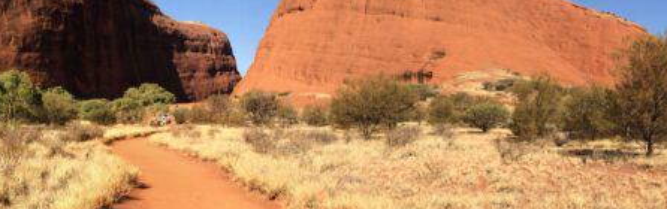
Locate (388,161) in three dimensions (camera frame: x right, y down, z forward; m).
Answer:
(1.58, 1.72, 15.26)

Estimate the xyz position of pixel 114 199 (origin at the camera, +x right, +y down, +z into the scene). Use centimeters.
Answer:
(-393, 170, 907)

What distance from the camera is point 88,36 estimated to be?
77617 millimetres

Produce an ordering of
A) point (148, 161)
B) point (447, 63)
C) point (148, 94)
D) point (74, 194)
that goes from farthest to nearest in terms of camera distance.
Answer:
point (447, 63)
point (148, 94)
point (148, 161)
point (74, 194)

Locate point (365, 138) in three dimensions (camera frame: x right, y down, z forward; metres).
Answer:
(1.51, 1.65, 25.01)

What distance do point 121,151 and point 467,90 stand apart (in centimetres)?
4737

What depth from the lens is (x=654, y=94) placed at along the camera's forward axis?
17191 millimetres

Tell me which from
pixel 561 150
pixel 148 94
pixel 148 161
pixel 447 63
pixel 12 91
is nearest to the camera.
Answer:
pixel 148 161

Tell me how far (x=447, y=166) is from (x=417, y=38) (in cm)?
6217

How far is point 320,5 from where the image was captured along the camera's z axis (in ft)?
257

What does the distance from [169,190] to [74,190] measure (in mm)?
2392

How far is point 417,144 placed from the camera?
20713mm

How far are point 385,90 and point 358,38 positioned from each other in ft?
159

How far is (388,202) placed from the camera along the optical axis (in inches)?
316

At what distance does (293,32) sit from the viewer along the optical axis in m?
77.9

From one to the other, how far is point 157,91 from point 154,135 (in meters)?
36.2

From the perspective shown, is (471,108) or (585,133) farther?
(471,108)

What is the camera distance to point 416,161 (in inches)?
587

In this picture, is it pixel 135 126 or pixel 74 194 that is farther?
pixel 135 126

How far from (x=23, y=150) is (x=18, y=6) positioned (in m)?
68.1

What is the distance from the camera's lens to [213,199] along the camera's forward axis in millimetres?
9752

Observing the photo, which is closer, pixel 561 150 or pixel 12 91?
pixel 561 150

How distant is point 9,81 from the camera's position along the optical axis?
36.5 m
